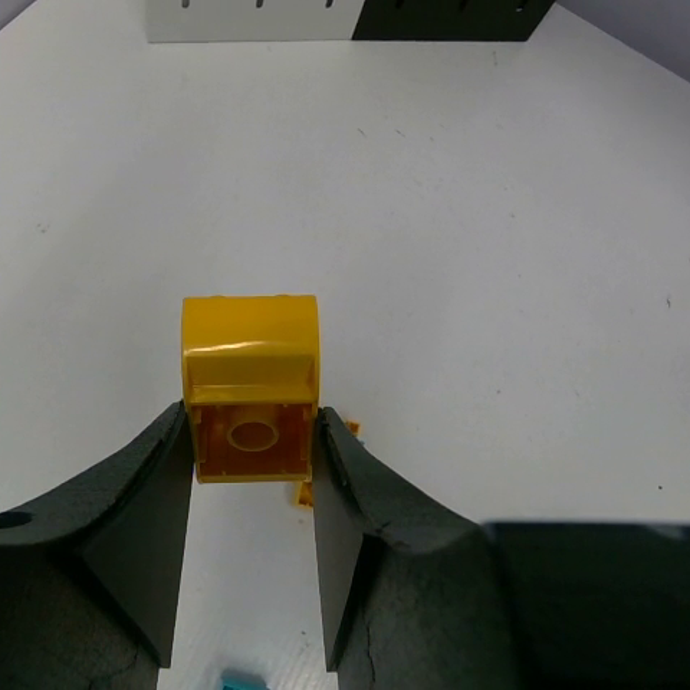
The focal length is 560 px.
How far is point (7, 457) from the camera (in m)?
0.359
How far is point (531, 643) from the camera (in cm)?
3.2
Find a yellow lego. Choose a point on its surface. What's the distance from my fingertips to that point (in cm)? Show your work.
Where the fingertips would meet: at (253, 415), depth ~ 14.9 cm
Yellow lego: at (250, 348), depth ~ 12.3 cm
Ahead = object depth - fingertip depth = 12.3 - 14.9 = -2.6 cm
Right of the fingertips ~ 0.1 cm
Down from the fingertips ~ -1.8 cm
Straight-line distance = sqrt(ahead**2 + right**2 + down**2) = sqrt((-2.6)**2 + 0.1**2 + (-1.8)**2) = 3.2 cm
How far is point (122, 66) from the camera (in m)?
0.472
